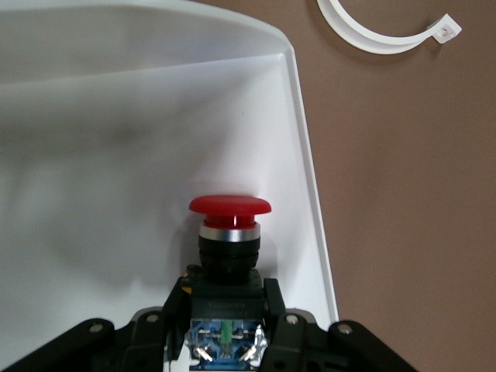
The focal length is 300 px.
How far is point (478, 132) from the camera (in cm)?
34.3
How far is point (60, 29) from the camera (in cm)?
10.8
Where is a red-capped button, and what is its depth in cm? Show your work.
Pixel: (228, 212)
Edge pixels: (195, 211), (269, 211)
Span in pixels = 269 − 195 = 74 px
Real span ≈ 3.5 cm
Depth = focal length × real span / span in pixels = 300 × 3.5 / 74 = 14.2 cm
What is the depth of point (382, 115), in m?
0.326
